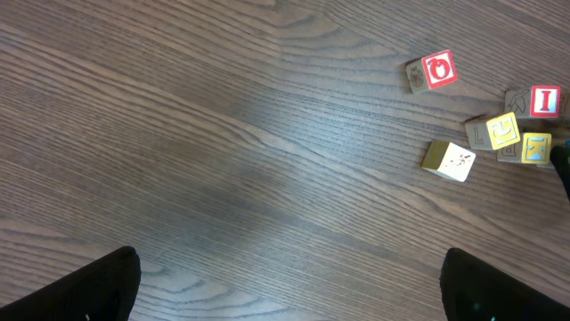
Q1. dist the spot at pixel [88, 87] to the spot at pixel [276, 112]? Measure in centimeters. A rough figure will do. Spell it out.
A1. eighteen centimetres

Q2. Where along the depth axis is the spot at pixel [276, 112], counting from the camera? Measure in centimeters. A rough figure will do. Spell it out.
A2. twenty-eight centimetres

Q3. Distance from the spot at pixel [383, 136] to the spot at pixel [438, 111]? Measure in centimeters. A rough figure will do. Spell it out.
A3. six centimetres

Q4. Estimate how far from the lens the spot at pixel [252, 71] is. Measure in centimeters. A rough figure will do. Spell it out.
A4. twenty-eight centimetres

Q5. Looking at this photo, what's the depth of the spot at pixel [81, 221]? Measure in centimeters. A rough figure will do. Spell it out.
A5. twenty-seven centimetres

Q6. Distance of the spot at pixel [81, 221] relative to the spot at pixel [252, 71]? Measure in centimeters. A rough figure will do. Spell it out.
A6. twenty-two centimetres

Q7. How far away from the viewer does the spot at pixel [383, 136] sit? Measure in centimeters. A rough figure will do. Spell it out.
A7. thirty centimetres

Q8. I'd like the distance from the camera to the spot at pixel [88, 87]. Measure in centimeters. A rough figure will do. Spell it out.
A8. twenty-seven centimetres

